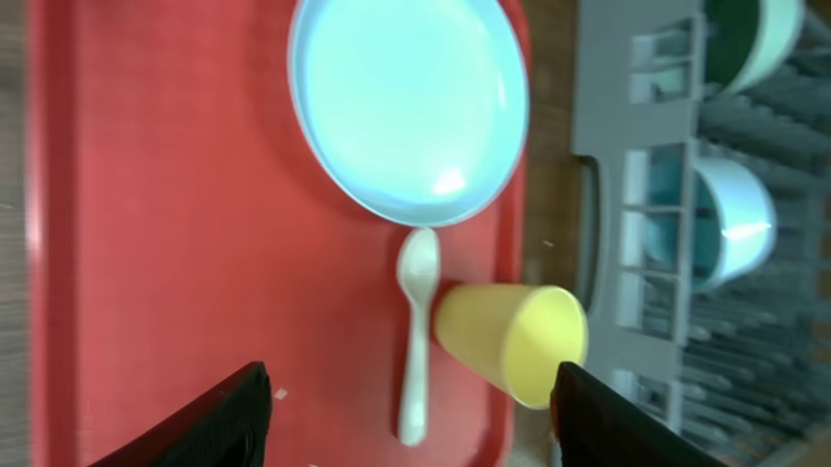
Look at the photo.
1. How far do the arm's fingertips sit from the spoon? Tell me briefly.
20.0 centimetres.
2. Can you tell me how I should move the hand, sideways, vertically and forward or back, to get to the light blue bowl located at <408, 79>? Reply in plain English.
0.5 centimetres left, 4.1 centimetres up and 23.7 centimetres forward, relative to the hand.
3. Which way to the red tray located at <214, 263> from the tool tip, left or right? Tell me briefly.
Left, as far as I can tell.
4. After a 8 centimetres push forward along its pointing axis, is the end effector still shy of the red tray? Answer yes or no.
yes
